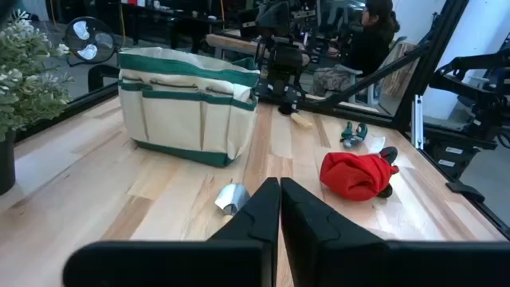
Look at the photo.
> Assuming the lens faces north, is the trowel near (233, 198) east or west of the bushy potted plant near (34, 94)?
East
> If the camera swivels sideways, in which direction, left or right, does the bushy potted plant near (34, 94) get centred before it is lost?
Left
